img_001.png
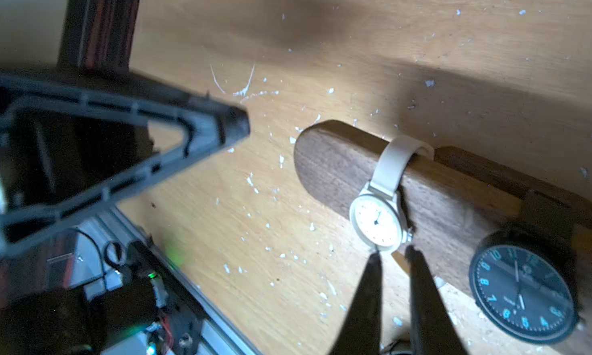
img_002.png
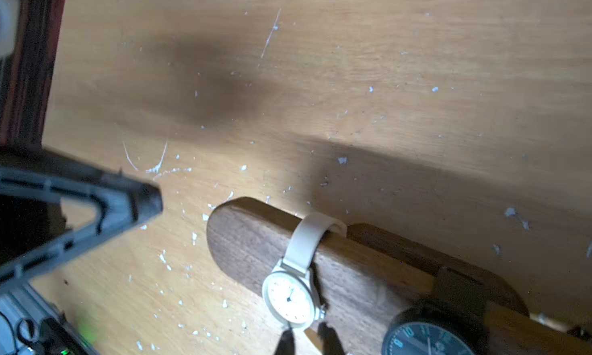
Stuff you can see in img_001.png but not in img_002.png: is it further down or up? down
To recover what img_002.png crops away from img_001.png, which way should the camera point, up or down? down
